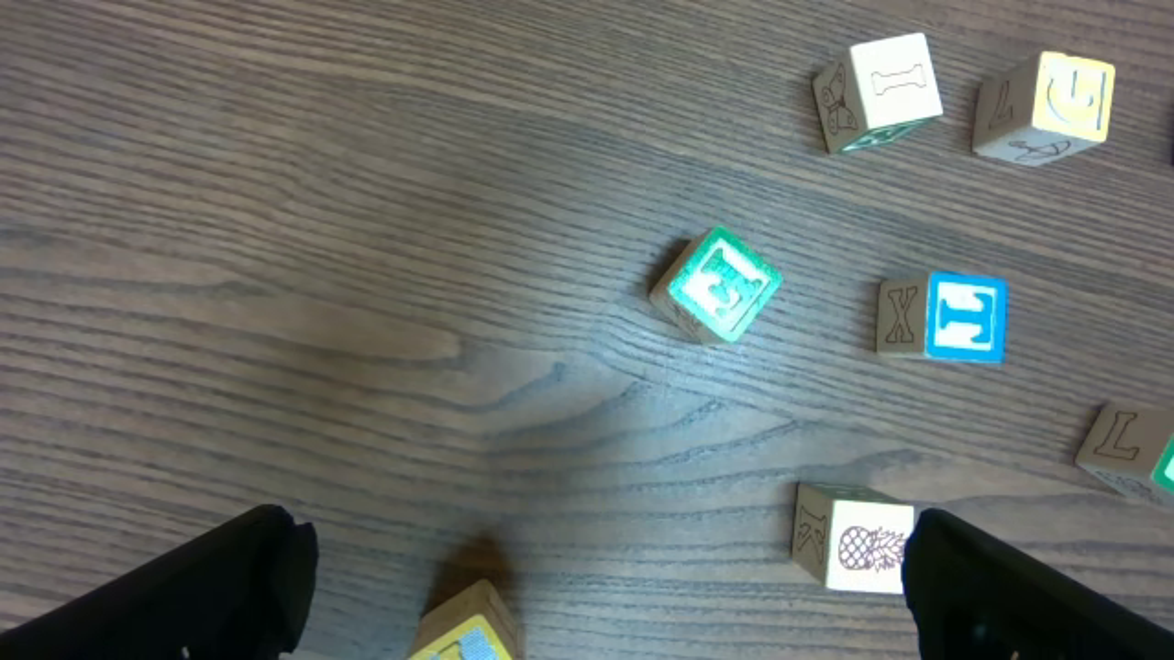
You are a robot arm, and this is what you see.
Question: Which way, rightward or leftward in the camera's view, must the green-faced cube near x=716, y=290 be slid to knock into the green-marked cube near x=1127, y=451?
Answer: rightward

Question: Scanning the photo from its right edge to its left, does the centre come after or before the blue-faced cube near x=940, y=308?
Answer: after

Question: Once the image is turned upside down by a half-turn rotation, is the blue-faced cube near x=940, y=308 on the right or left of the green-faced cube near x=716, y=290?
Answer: left

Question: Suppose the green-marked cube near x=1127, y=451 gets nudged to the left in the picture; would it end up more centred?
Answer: yes

